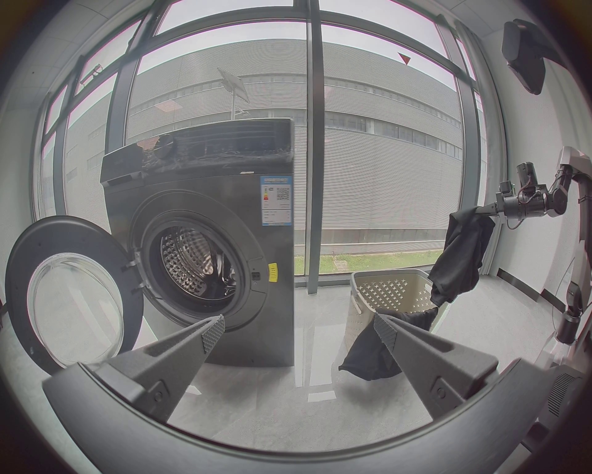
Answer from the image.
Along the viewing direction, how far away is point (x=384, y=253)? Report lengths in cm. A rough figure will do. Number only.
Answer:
117
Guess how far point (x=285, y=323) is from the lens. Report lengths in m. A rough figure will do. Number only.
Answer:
0.46
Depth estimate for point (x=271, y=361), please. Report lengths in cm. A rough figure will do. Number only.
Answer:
52
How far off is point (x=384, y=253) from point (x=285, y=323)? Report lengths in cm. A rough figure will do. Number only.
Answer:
103
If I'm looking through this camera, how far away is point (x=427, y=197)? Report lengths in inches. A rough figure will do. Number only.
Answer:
41
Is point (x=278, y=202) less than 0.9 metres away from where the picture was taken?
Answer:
yep
